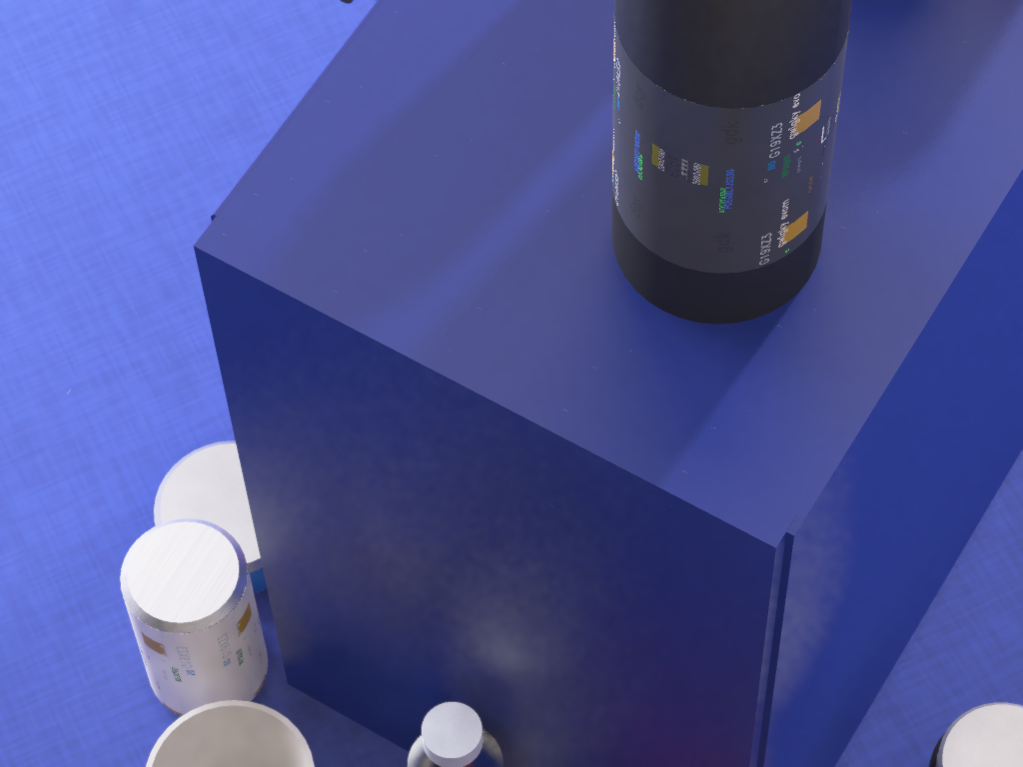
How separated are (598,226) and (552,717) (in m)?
0.311

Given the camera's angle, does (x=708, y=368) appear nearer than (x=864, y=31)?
Yes

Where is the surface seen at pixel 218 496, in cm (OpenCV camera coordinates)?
(-16.3, 6.3, 167.3)

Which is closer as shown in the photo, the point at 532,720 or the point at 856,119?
the point at 856,119

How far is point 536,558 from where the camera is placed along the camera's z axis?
1.325 m

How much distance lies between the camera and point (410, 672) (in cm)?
153.1

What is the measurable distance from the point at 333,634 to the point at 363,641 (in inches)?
0.92

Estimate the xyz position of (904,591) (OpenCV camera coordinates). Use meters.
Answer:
(0.203, 0.108, 1.550)

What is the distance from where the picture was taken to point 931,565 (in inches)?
62.89

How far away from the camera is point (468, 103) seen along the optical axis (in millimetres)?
1294

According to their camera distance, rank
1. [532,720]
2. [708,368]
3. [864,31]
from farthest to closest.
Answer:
[532,720] > [864,31] > [708,368]

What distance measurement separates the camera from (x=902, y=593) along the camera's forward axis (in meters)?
1.547

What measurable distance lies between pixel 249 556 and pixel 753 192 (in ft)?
1.905

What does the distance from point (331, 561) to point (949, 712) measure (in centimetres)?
38.0

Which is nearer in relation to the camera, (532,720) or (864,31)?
(864,31)

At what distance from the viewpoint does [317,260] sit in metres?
1.257

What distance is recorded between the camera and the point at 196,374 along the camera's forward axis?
1753 millimetres

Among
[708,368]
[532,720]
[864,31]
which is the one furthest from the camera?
[532,720]

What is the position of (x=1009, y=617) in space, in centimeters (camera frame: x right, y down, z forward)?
(27.6, 13.0, 166.4)

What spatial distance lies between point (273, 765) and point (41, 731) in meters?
0.138

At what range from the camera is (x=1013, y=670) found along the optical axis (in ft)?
5.409

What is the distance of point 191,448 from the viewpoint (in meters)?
1.729

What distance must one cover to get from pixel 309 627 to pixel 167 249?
12.96 inches
